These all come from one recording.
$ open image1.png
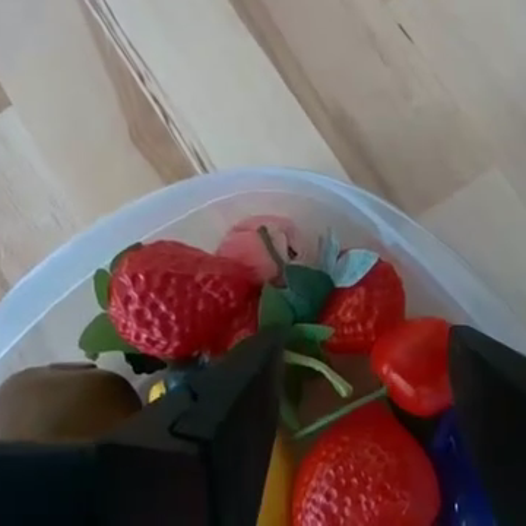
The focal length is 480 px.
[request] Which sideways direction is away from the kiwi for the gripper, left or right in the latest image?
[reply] right
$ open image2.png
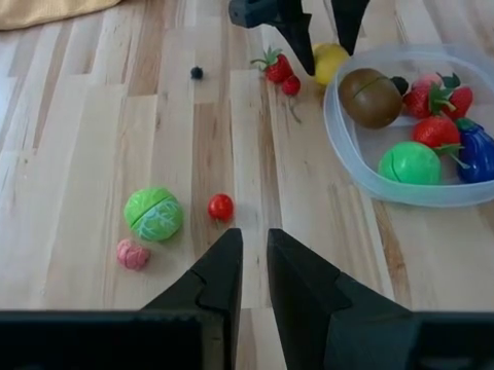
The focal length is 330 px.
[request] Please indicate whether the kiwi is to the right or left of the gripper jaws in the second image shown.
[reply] right
